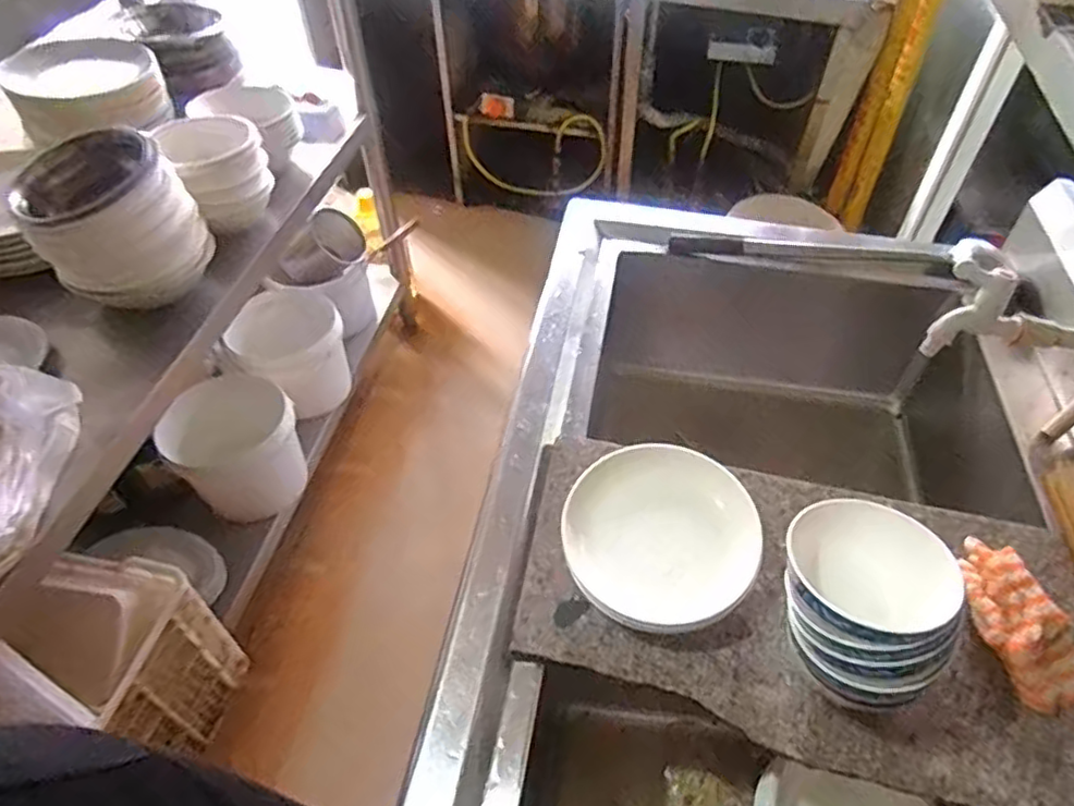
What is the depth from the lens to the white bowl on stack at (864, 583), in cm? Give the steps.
Edge pixels: (787, 577), (962, 579)
Real span parallel to the image plane ≈ 12.8 cm
Apparent span = √((962 - 787)² + (579 - 577)²) = 175 px
Focal length ≈ 680 px
Depth = focal length · real span / apparent span = 680 · 12.8 / 175 = 49.7 cm
